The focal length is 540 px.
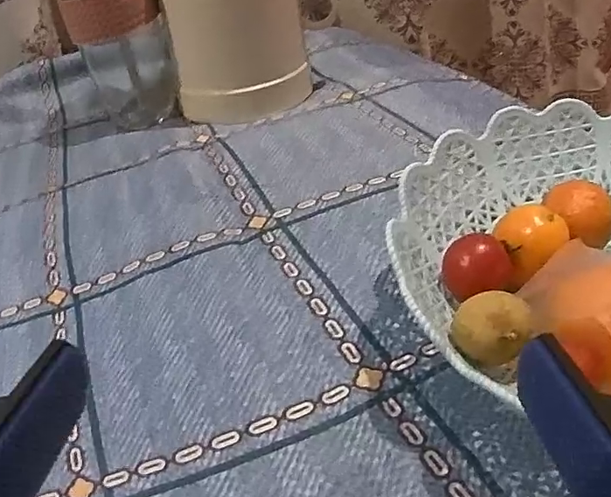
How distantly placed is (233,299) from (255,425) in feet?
0.25

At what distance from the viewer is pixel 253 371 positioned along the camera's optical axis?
0.23m

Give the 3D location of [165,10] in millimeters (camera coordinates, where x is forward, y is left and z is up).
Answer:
(402, 116, 194)

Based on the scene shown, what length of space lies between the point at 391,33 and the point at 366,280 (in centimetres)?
50.4

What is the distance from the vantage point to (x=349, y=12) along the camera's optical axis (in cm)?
66.7

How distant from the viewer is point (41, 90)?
49.6 centimetres

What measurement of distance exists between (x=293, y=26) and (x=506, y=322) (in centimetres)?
33.9

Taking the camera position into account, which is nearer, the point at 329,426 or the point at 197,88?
the point at 329,426

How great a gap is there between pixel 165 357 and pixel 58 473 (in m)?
0.07

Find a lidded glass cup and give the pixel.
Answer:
(115, 14)

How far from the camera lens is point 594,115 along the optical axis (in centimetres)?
26.5

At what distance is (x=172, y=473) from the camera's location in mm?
193

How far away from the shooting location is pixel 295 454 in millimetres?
195

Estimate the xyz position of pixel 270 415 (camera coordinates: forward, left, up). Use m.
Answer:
(0.211, 0.014, -0.068)

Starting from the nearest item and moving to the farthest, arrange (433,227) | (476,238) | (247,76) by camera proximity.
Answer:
(476,238) < (433,227) < (247,76)

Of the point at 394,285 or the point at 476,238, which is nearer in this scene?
the point at 476,238

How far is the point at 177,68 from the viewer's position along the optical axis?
1.437 feet

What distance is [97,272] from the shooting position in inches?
11.68
